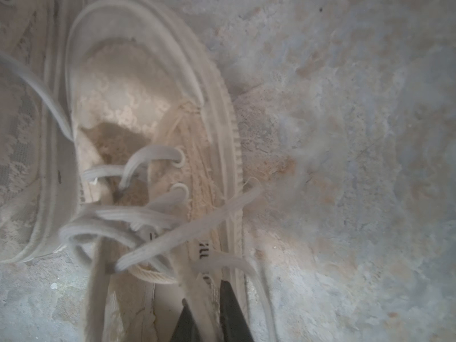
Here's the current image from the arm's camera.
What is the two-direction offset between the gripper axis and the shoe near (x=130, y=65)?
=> left: 4.7 centimetres, up: 9.4 centimetres
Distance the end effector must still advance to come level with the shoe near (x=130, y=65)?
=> 6.2 centimetres
